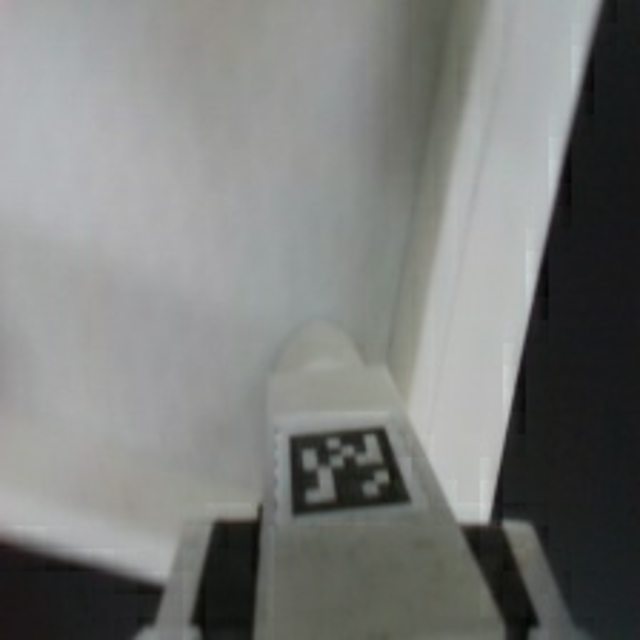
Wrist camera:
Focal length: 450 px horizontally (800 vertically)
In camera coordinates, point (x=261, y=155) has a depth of 133 millimeters.
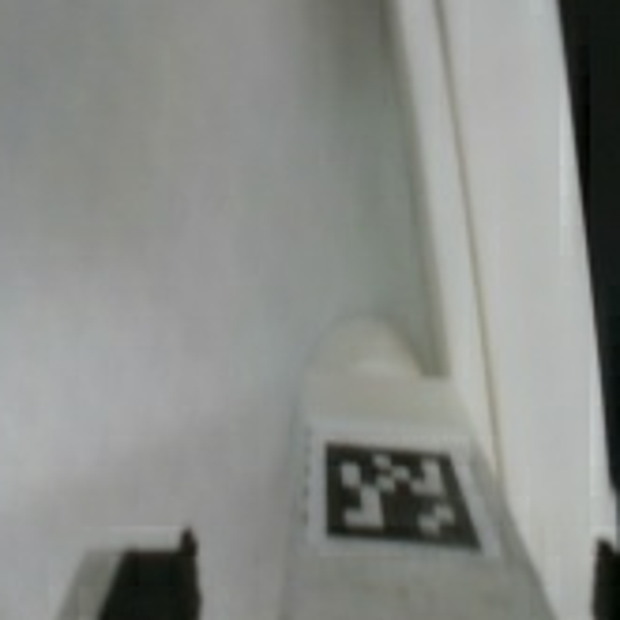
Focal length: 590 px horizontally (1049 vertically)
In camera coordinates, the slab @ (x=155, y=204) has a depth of 139 millimeters.
